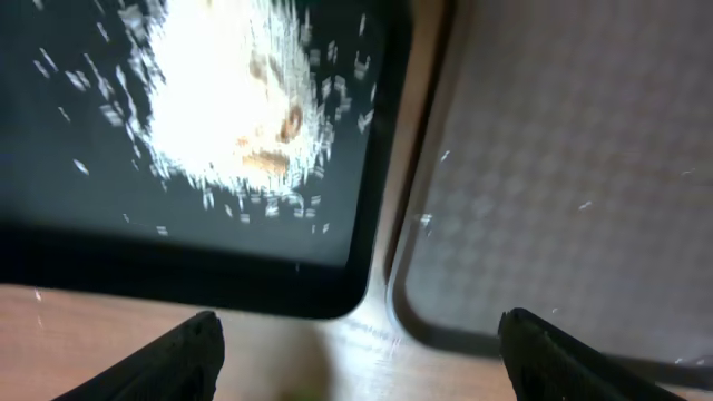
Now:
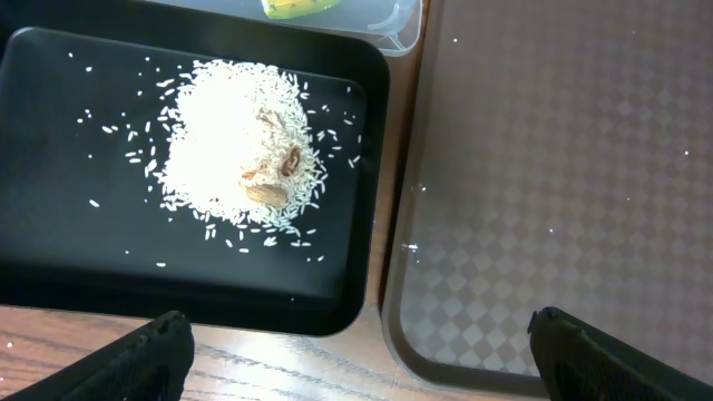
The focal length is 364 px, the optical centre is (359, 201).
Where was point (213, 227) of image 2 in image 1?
[211, 196]
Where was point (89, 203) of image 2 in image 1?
[77, 167]
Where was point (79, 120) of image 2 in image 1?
[40, 68]
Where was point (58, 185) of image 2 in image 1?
[40, 148]
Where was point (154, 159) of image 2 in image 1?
[136, 119]
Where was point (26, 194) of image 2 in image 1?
[9, 157]
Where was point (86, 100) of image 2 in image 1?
[42, 43]
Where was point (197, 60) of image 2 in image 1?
out of view
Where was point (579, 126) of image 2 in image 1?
[654, 78]
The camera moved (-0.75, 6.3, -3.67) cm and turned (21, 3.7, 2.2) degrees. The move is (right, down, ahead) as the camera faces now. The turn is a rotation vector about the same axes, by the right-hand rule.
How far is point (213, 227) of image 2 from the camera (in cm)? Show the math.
Match in image 1: (211, 196)
Lens distortion: small
Without the rotation = (211, 196) rotated by (-21, -3.7, -2.2) degrees = (174, 344)
Shift in y = 344 - 227 = 117 px
Pixels from centre = 344 - 201 = 143 px
Depth = (focal length · move down - pixels from centre · move ahead) / shift = (364 · 6.3 - 143 · (-3.67)) / 117 = (2293.2 - (-524.81)) / 117 = 2818.01 / 117 = 24.1 cm
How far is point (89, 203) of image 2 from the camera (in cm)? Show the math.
Match in image 1: (77, 167)
Lens distortion: small
Without the rotation = (77, 167) rotated by (-21, -3.7, -2.2) degrees = (26, 318)
Shift in y = 318 - 203 = 115 px
Pixels from centre = 318 - 201 = 117 px
Depth = (focal length · move down - pixels from centre · move ahead) / shift = (364 · 6.3 - 117 · (-3.67)) / 115 = (2293.2 - (-429.39)) / 115 = 2722.59 / 115 = 23.7 cm
